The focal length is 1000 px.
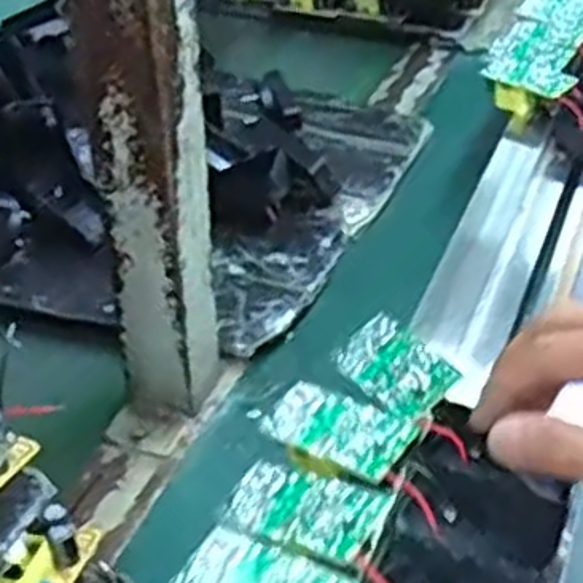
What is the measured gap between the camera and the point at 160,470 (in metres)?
0.530

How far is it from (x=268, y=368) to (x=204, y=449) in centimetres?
7.5

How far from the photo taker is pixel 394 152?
2.585ft

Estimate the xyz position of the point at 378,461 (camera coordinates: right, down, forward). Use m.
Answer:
(0.037, 0.072, 0.421)

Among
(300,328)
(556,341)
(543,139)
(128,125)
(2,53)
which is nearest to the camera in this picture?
(556,341)

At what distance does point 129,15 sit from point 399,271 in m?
0.297

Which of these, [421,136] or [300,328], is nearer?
[300,328]

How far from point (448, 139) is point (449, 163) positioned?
4.1 cm

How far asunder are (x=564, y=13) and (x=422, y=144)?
154mm

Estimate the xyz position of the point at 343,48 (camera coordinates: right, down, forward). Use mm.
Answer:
(50, -227, 963)

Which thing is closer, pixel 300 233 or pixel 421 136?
pixel 300 233

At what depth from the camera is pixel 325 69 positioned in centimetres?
91.6

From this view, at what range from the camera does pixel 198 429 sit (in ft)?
1.828

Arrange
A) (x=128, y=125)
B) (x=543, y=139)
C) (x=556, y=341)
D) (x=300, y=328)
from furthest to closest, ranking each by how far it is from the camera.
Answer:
(x=543, y=139), (x=300, y=328), (x=128, y=125), (x=556, y=341)

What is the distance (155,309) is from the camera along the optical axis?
1.718ft

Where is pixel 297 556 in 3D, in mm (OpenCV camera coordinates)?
(2, 102, 382)

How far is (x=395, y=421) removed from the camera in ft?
1.440

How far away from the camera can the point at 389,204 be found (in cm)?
73.3

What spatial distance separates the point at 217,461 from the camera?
54.0 centimetres

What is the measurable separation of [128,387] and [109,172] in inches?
5.55

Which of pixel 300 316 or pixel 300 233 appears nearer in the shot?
pixel 300 316

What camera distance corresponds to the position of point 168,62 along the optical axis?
1.467 feet

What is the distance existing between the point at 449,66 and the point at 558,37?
0.605ft
